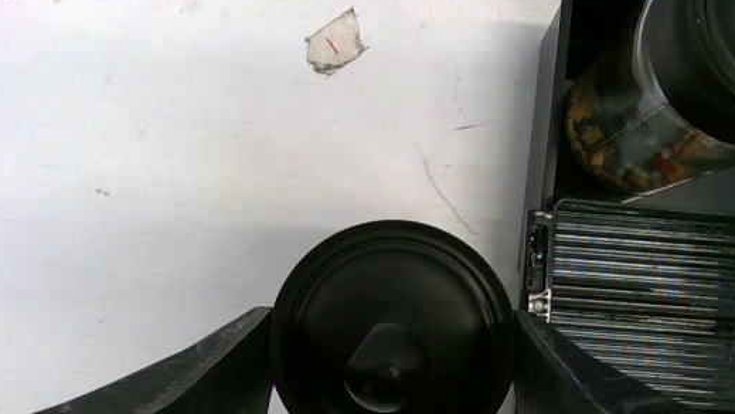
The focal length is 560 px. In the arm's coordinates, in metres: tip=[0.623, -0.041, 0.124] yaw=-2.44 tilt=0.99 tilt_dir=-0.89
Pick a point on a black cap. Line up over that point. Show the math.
Black cap: pixel (392, 340)
Spot straight below the gripper: (392, 323)
Gap right in the picture ≈ 0.000 m
Gap up in the picture ≈ -0.003 m
Picture right, in the arm's axes = (cos(yaw), sin(yaw)) = (cos(-2.44), sin(-2.44)) = (-0.764, -0.645)
Picture up, in the arm's axes = (-sin(yaw), cos(yaw)) = (0.645, -0.764)
Move = gap right × picture right + gap up × picture up = 0.000 × (-0.764, -0.645) + (-0.003) × (0.645, -0.764) = (-0.002, 0.002) m
Goal = tip + move = (0.623, -0.041) + (-0.002, 0.002) = (0.621, -0.039) m
Distance to move = √((-0.002)² + 0.002²) = 0.003 m
Already lined up (within 0.02 m)? 0.003 < 0.02, so yes
